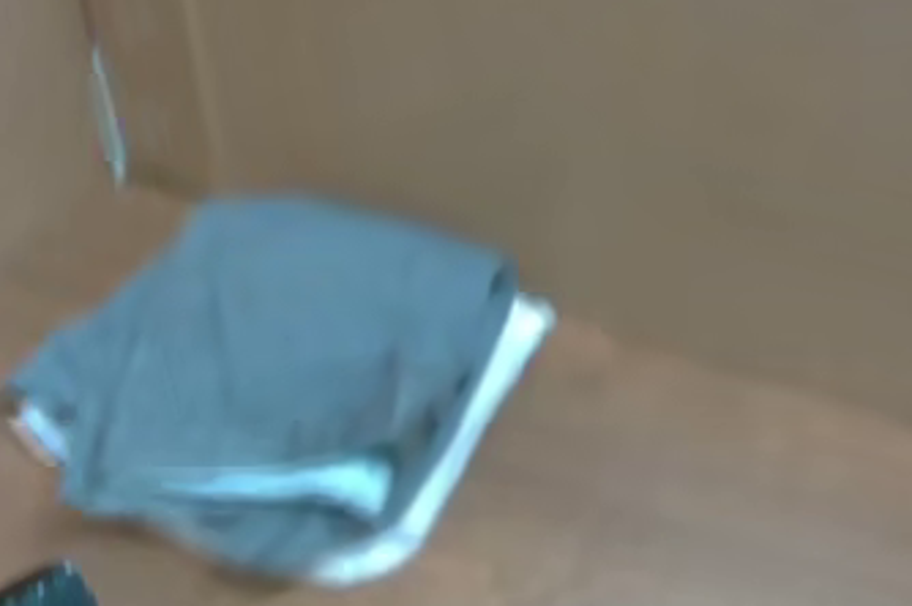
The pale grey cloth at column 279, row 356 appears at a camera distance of 0.582 m.
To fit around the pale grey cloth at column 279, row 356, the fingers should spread 0.266 m.
